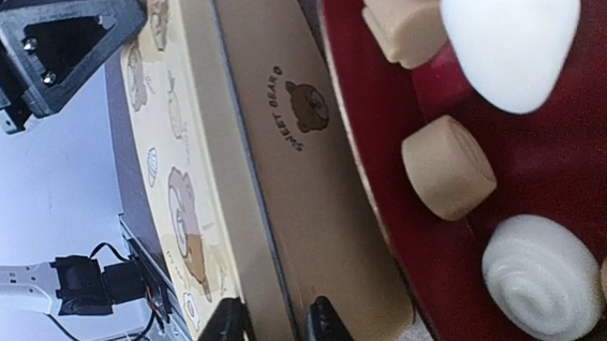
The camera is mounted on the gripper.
Question: To tow the red plate at x=548, y=152 closer to the centre of the photo, which side of it should the rope be tied to, left or right?
Answer: left

Question: If this image were projected onto a see-through screen, is the red plate at x=548, y=152 on the right or left for viewers behind the screen?
Answer: left

